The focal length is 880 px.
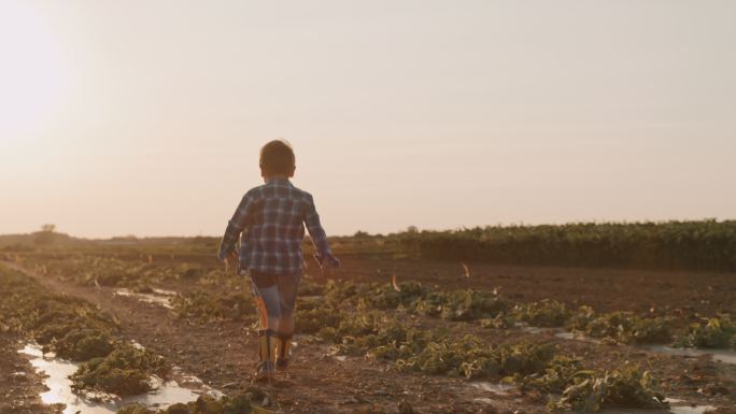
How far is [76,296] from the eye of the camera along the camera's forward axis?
1986cm

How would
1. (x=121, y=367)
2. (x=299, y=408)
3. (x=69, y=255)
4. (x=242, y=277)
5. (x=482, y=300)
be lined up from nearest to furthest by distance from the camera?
(x=299, y=408)
(x=121, y=367)
(x=482, y=300)
(x=242, y=277)
(x=69, y=255)

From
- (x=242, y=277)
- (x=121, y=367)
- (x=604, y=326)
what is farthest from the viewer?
(x=242, y=277)

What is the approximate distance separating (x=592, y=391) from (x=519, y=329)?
5924mm

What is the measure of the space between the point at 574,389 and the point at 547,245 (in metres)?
30.0

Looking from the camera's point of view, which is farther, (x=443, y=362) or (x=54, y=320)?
(x=54, y=320)

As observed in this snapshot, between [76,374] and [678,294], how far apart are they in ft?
44.7

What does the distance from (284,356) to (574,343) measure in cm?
460

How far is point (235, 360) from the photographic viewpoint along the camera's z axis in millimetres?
9672

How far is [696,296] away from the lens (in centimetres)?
1769

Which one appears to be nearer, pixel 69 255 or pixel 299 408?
pixel 299 408

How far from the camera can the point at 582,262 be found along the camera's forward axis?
34781 millimetres

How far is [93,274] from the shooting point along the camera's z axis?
28.8 m

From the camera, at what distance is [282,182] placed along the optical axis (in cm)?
780

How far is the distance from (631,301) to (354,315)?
5.67m

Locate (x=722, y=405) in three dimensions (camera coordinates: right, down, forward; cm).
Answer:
(288, 162, 715)

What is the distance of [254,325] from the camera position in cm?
1241

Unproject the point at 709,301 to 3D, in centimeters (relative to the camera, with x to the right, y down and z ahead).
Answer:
(645, 179, 1659)

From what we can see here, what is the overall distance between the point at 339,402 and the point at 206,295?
10.7 meters

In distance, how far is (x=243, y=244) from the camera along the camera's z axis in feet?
25.3

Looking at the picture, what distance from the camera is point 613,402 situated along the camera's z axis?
7.00 m

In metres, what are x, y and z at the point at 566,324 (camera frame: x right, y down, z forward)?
(2.94, 1.74, 13.02)

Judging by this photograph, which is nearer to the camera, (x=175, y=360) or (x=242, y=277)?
(x=175, y=360)
